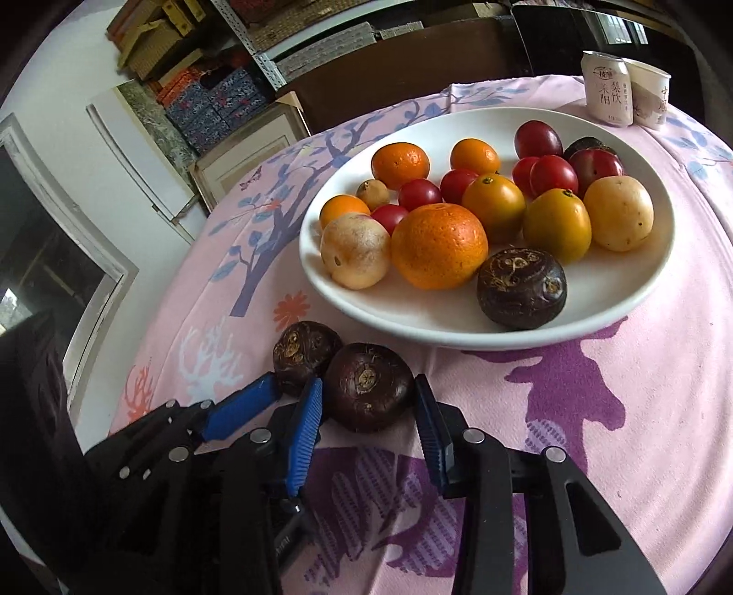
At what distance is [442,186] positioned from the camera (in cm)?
16.3

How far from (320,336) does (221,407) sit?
6.4cm

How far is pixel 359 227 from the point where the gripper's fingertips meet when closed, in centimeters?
7.8

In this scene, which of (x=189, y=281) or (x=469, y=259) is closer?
(x=469, y=259)

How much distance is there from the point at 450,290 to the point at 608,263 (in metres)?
0.090

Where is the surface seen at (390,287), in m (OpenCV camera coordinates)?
(0.012, -0.014, 0.154)

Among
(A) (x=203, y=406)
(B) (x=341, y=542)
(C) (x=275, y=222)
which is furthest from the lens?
(C) (x=275, y=222)

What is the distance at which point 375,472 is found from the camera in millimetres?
114

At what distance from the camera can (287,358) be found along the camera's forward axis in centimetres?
14.3

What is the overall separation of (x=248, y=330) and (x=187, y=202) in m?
1.335

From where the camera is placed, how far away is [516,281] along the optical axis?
96 millimetres

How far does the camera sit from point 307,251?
16.8cm

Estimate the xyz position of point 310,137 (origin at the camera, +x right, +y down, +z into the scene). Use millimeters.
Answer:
(-111, -334, 458)

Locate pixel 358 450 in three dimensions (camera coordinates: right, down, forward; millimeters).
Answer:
(-5, 66, 124)

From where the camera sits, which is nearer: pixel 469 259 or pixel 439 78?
pixel 469 259

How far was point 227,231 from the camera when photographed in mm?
349

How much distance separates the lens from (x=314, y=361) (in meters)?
0.136

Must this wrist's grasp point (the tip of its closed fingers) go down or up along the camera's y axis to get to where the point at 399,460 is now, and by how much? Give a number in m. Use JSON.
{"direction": "down", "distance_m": 0.029}

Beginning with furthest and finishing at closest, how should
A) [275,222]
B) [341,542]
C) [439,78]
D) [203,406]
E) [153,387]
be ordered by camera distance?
[439,78], [275,222], [153,387], [203,406], [341,542]

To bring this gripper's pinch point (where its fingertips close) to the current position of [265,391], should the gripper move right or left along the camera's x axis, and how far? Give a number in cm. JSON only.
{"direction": "left", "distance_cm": 5.6}

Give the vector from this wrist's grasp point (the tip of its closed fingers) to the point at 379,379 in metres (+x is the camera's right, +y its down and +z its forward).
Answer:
(0.003, -0.009, -0.017)

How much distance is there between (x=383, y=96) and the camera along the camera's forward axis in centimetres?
80.4

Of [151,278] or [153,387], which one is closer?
[153,387]

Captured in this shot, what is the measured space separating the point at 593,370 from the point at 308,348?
13.8 centimetres

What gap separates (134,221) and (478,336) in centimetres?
136.6

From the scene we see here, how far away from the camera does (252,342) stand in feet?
0.646

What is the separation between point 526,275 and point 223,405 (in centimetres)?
15.1
